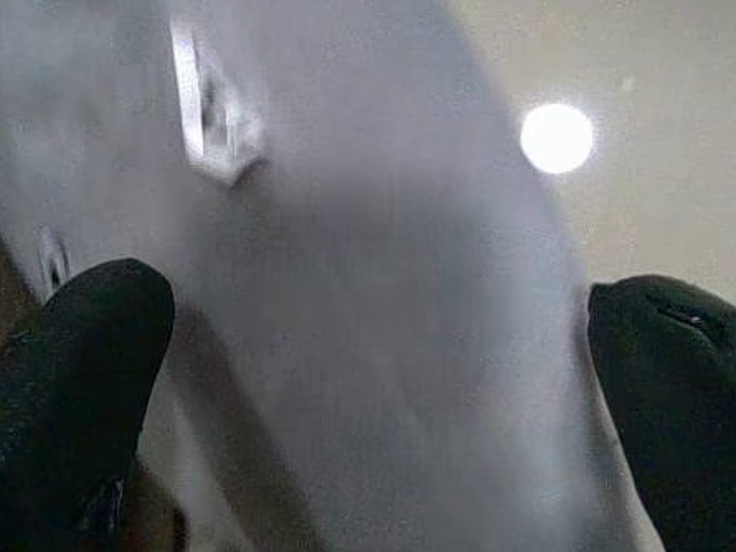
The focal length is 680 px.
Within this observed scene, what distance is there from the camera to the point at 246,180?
0.099m

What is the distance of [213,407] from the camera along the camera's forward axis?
0.115m

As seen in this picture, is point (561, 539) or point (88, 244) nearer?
point (561, 539)

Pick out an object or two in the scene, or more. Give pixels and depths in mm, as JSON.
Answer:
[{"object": "grey fabric", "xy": [339, 234], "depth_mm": 97}]

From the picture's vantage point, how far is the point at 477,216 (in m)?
0.099

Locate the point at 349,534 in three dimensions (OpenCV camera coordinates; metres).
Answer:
(-0.003, 0.041, 0.110)

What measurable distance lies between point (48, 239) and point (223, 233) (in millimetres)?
68

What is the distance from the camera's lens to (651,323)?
0.300ft

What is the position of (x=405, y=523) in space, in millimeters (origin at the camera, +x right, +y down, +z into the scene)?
(5, 37, 104)

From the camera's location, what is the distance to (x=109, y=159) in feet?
0.380

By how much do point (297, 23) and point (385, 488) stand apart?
0.071 meters

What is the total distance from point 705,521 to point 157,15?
0.100m

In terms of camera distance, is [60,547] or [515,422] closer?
[60,547]

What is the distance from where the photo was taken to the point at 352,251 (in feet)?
0.319

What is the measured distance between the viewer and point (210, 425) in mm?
118

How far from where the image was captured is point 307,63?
0.322 ft

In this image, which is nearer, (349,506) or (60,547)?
(60,547)

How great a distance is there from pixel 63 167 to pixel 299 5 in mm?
62
